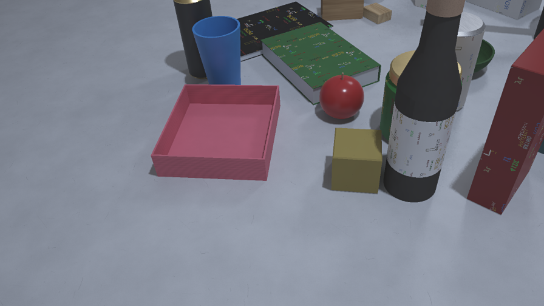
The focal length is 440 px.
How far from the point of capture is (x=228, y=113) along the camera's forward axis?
64.5 cm

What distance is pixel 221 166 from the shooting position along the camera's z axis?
53.5cm

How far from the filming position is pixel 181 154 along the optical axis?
1.920 ft

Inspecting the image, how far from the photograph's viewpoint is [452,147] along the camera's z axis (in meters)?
0.565

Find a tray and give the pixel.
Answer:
(219, 133)

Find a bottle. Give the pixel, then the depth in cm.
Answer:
(425,106), 41.5 cm

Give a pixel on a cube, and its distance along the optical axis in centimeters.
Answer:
[356, 160], 48.5 centimeters

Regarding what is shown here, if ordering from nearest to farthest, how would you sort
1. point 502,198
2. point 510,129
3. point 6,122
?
1. point 510,129
2. point 502,198
3. point 6,122

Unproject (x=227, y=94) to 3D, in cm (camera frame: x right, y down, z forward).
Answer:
(-6.4, -8.6, 65.1)

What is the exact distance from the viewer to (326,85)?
60.0 centimetres

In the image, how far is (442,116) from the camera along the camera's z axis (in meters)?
0.422

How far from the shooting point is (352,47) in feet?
2.336

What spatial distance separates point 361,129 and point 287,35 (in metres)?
0.303

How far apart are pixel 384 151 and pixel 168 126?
0.282 m

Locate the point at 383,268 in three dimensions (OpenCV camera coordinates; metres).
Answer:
(0.111, 0.115, 0.441)

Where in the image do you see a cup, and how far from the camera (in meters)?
[220, 48], 0.623 meters

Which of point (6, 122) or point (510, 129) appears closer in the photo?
point (510, 129)

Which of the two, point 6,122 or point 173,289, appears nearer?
point 173,289

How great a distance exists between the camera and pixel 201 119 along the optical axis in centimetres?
63.9

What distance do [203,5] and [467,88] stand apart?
1.274ft

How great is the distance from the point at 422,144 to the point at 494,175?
0.283 feet
